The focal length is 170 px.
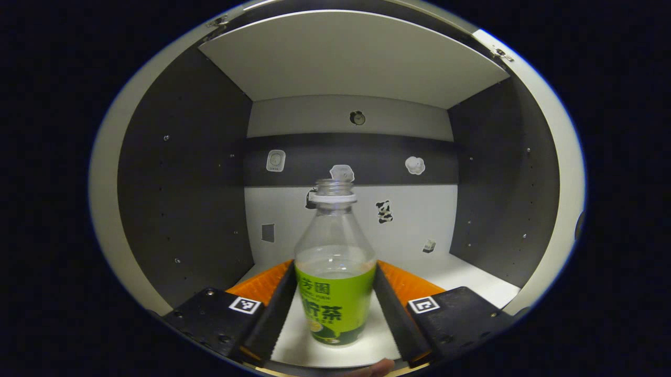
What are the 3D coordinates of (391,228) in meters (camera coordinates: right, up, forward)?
(0.110, -0.081, 0.306)

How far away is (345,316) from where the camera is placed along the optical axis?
4.31 inches

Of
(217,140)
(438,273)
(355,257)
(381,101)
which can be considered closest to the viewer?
(355,257)

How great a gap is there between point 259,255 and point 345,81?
428mm

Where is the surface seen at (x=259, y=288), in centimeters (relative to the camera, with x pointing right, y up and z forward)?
(-5.3, -7.8, 9.2)

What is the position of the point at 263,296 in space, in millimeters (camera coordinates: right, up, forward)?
(-47, -78, 83)

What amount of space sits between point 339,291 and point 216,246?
19.6cm

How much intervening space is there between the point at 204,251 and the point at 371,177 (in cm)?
30.2

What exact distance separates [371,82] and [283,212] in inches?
12.99

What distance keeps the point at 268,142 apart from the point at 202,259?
257 millimetres

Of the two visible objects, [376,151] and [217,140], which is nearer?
[217,140]

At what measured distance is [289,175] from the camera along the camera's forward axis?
0.296m

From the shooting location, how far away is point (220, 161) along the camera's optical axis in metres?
0.214

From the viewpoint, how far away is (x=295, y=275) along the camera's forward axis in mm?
135

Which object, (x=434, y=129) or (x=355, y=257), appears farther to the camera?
(x=434, y=129)

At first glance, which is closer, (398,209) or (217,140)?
(217,140)

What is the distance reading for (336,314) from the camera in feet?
0.355

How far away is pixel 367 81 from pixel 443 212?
344mm

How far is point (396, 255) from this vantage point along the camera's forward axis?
0.310 metres

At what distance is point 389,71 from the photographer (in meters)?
0.208

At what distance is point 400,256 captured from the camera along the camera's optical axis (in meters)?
0.310

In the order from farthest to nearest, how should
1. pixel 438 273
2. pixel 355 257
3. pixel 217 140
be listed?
pixel 438 273 > pixel 217 140 > pixel 355 257

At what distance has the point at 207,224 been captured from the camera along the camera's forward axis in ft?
0.581
